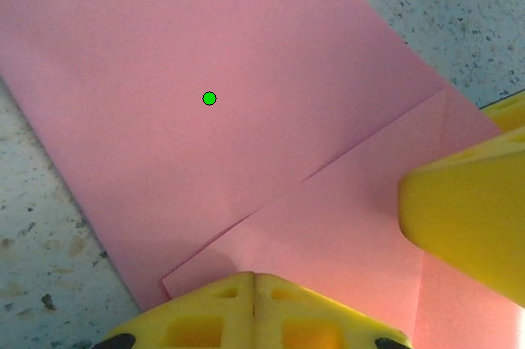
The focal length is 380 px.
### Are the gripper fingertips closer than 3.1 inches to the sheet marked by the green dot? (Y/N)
Y

